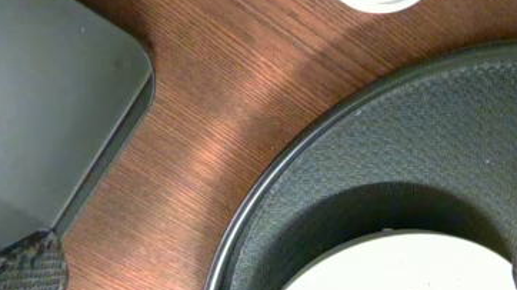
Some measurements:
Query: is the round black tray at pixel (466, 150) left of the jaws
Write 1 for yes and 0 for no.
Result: 0
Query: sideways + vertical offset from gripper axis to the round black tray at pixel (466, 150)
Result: right: 102 millimeters, then down: 81 millimeters
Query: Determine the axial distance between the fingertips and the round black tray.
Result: 158 millimeters
